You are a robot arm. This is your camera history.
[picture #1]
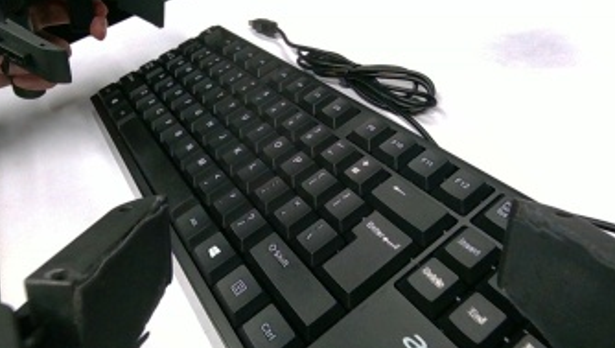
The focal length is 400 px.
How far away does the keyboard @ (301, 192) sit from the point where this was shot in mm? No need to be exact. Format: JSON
{"estimate_mm": 192}
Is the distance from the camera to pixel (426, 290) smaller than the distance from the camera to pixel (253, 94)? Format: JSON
{"estimate": true}
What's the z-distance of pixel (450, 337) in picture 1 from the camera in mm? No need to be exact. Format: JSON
{"estimate_mm": 133}
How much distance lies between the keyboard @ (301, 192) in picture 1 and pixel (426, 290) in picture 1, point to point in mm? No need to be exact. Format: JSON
{"estimate_mm": 75}
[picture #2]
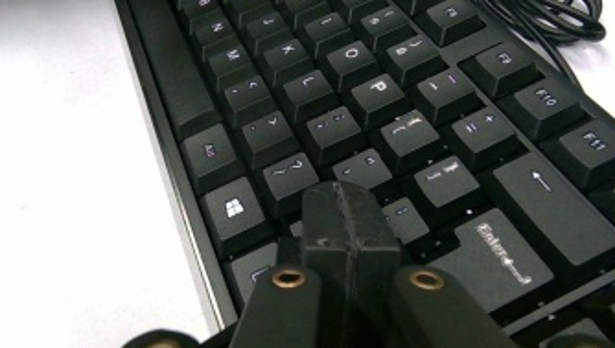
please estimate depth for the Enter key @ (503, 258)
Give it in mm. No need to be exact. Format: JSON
{"estimate_mm": 101}
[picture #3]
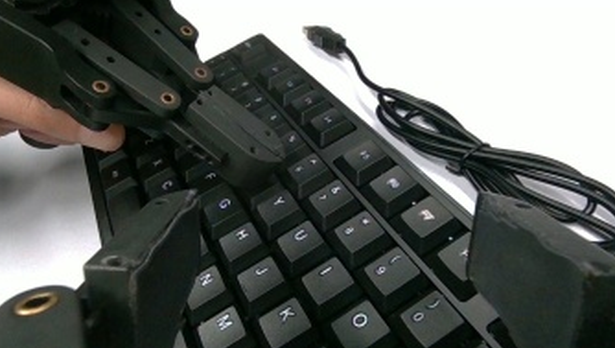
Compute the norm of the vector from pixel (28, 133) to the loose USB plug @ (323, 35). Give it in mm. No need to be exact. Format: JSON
{"estimate_mm": 174}
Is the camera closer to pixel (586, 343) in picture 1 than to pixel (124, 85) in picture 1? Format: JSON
{"estimate": true}
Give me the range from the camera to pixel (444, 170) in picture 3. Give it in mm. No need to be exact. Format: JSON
{"estimate_mm": 179}
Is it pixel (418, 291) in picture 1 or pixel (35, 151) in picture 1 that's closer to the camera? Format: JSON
{"estimate": "pixel (418, 291) in picture 1"}
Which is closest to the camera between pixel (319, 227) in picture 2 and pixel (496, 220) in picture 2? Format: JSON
{"estimate": "pixel (319, 227) in picture 2"}
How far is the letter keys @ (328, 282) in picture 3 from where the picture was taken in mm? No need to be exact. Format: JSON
{"estimate_mm": 132}
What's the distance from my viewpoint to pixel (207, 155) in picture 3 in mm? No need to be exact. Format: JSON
{"estimate_mm": 156}
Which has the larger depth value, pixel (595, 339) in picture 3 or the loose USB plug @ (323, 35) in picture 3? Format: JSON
{"estimate": "loose USB plug @ (323, 35) in picture 3"}
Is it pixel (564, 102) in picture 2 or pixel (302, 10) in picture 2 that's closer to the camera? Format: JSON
{"estimate": "pixel (564, 102) in picture 2"}
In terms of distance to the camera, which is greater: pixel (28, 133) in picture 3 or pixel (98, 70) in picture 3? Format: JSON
{"estimate": "pixel (28, 133) in picture 3"}
